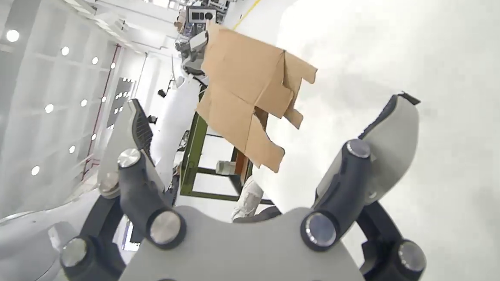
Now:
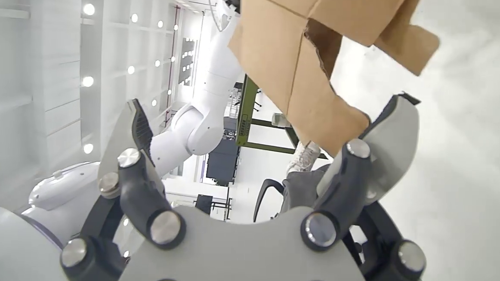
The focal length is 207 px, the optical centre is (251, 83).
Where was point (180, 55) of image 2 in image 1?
[113, 95]
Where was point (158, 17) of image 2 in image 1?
[93, 53]
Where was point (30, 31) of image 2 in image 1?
out of view
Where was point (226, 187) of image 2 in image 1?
hidden
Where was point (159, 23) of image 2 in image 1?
[94, 59]
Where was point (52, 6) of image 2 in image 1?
out of view
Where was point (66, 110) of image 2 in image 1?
out of view
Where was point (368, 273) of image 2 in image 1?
on the gripper
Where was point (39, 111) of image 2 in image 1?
out of view
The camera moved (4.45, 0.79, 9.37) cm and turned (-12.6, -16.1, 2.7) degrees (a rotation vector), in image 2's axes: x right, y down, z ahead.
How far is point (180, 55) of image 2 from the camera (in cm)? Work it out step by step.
In image 1: (113, 95)
Lens distortion: small
Without the rotation = (113, 95) rotated by (12.6, 16.1, -2.7) degrees = (184, 55)
Shift in x = 184 - 180 = 4 px, too small to triangulate
Depth: about 632.4 cm
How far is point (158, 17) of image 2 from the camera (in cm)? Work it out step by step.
In image 1: (93, 53)
Lens distortion: small
Without the rotation = (93, 53) rotated by (12.6, 16.1, -2.7) degrees = (163, 18)
Shift in x = 163 - 158 = 5 px, too small to triangulate
Depth: about 565.0 cm
